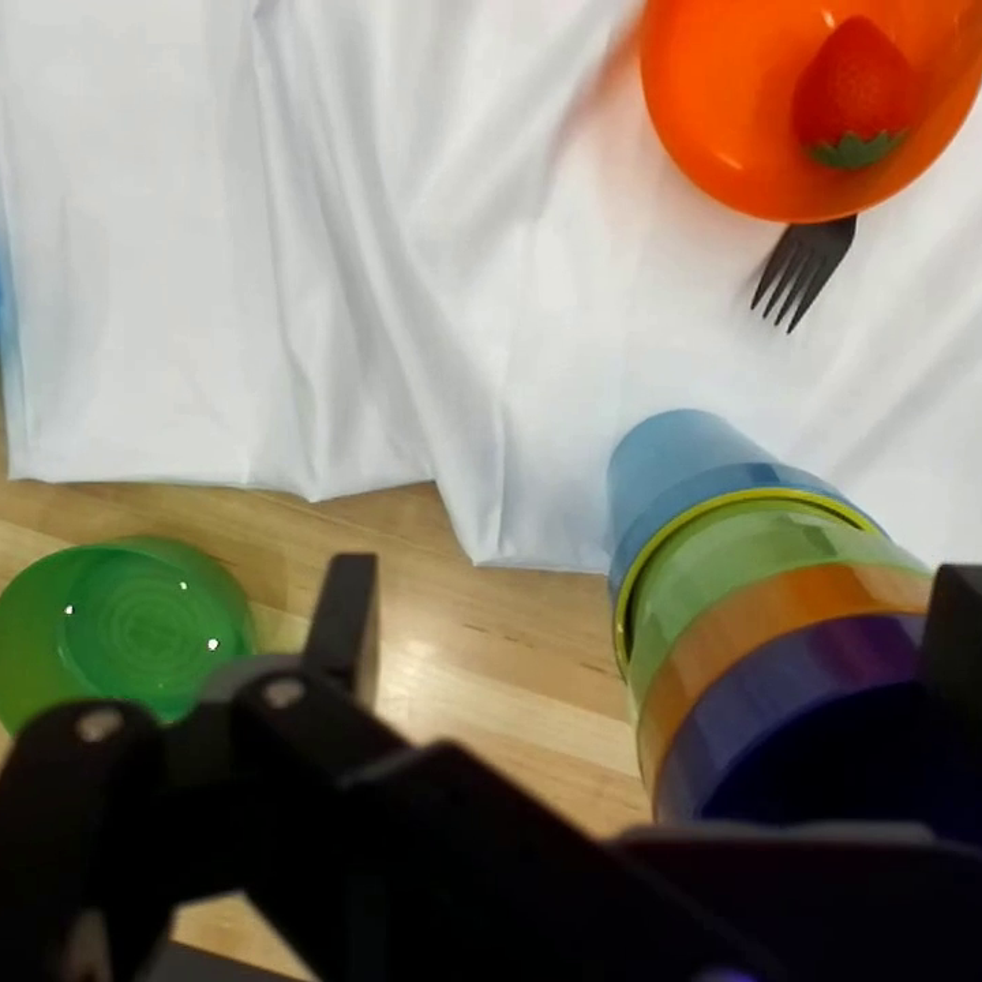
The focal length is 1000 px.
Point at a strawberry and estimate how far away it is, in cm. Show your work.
Pixel: (854, 87)
Opposite edges: (811, 60), (896, 145)
Size in pixels = sqrt((896 - 811)**2 + (145 - 60)**2) = 120 px
Actual size ~ 4.3 cm
Distance = focal length * actual size / size in pixels = 1000 * 4.3 / 120 = 35.8 cm
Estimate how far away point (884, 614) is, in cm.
19.5
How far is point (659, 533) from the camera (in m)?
0.29
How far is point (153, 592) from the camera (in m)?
0.47
